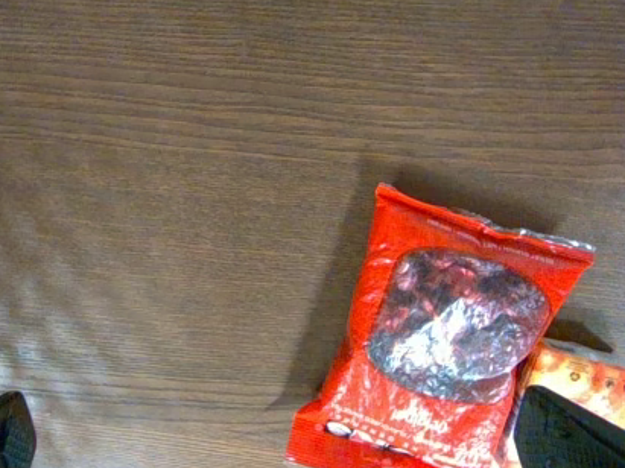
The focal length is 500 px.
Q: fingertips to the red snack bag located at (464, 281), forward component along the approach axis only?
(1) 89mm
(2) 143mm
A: (2)
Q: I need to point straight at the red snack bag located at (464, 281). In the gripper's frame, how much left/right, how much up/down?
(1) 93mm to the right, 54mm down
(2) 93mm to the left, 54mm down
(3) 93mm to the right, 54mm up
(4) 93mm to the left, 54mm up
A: (1)
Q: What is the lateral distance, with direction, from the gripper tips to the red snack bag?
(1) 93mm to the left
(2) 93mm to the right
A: (2)
